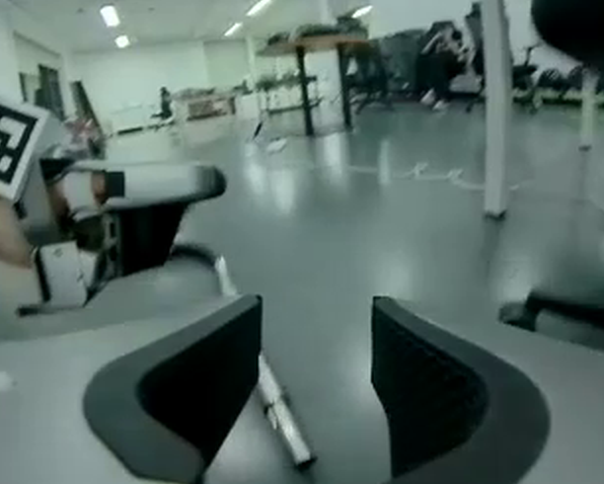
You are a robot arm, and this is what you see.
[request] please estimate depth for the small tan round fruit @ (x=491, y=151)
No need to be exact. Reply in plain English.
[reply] I can't find the small tan round fruit in this picture.
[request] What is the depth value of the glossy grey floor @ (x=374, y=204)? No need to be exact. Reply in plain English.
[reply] Roughly 98 centimetres.
